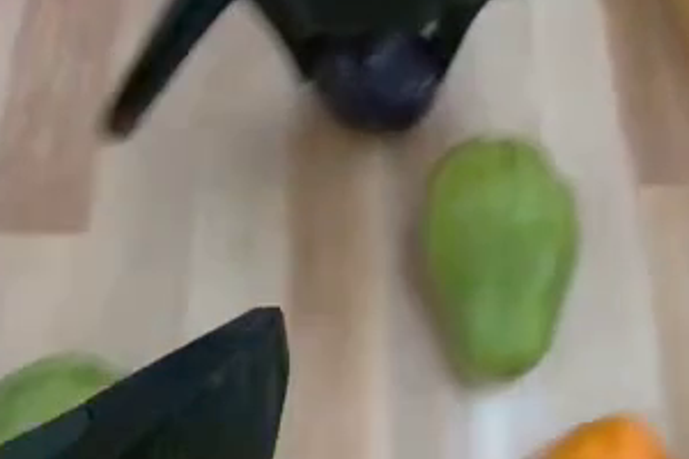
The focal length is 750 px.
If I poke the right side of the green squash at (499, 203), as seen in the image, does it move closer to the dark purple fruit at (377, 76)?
yes
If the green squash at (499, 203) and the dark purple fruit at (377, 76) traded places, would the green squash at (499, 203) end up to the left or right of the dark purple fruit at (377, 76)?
left
